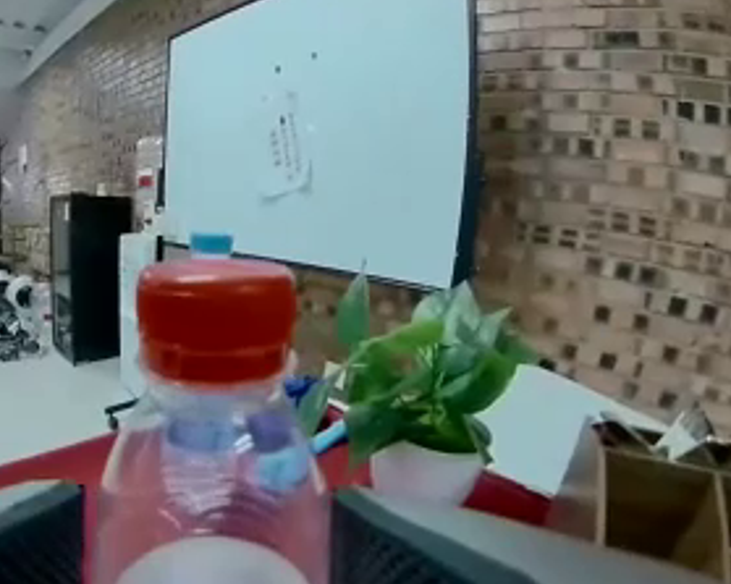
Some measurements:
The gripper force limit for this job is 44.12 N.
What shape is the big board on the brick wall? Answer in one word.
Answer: Rectangular
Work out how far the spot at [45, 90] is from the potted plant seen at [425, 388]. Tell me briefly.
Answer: Roughly 4.37 meters in a straight line.
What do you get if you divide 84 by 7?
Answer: Dividing 84 by 7 gives 12.
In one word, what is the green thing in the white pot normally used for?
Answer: Decoration
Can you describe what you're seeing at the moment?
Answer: A clear plastic bottle with a red cap stands close in front of me, with a leafy green plant in a white pot behind it, a wooden organizer to the right, and a board on a brick wall in the background.
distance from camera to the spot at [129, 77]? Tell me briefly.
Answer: Roughly 2.01 meters.
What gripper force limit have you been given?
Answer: 44.12 N
